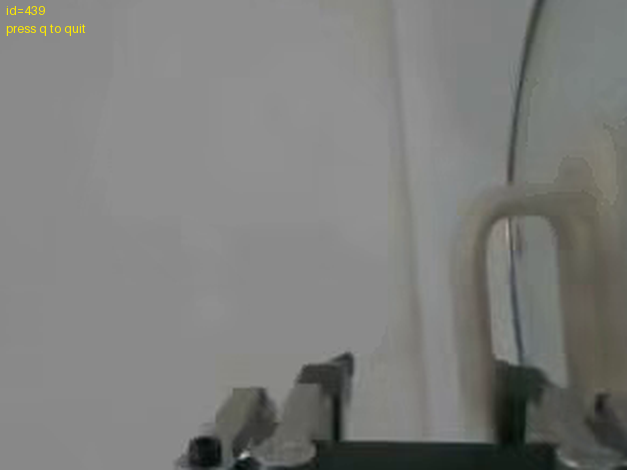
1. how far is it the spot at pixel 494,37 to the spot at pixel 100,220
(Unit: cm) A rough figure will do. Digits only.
38
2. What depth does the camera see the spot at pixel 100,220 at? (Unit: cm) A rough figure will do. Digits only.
60
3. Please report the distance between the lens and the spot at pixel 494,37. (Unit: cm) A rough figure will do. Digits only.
35
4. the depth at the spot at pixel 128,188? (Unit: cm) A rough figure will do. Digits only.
60
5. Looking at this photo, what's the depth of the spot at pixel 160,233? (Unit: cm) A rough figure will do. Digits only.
60
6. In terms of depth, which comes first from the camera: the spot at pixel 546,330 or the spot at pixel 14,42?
spot at pixel 546,330
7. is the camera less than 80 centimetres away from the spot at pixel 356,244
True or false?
true
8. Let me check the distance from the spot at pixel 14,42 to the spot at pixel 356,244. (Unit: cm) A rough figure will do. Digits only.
32
